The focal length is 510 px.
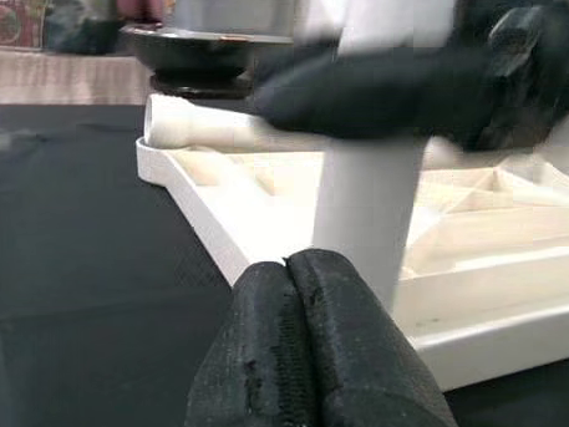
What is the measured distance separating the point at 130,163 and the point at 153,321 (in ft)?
0.843

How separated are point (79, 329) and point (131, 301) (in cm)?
3.4

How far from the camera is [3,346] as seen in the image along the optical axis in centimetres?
23.4

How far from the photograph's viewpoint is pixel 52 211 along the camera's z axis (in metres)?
0.373

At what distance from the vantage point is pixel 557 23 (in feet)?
0.469

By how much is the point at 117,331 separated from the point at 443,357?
0.157 m

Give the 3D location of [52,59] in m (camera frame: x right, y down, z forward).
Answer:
(-0.528, -0.353, 1.146)

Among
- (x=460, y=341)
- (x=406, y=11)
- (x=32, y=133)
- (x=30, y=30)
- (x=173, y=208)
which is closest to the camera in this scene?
(x=406, y=11)

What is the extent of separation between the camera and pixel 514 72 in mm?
141

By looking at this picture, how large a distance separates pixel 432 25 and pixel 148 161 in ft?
1.119

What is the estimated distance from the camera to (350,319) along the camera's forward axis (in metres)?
0.070

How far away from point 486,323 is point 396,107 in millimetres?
130

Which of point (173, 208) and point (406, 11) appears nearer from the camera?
point (406, 11)

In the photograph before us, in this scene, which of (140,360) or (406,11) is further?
(140,360)

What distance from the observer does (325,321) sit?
0.070 meters

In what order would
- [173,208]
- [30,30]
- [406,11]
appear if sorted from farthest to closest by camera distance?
[30,30] > [173,208] > [406,11]

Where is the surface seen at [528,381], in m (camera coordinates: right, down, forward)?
(0.118, 0.081, 0.249)

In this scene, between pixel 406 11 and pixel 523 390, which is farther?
pixel 523 390

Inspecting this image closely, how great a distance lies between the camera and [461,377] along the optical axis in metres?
0.222

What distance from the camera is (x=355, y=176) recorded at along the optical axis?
16.1 centimetres

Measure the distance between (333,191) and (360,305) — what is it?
99 mm

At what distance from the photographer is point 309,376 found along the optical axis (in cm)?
6.4

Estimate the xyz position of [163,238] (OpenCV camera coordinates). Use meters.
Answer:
(-0.084, 0.017, 0.353)
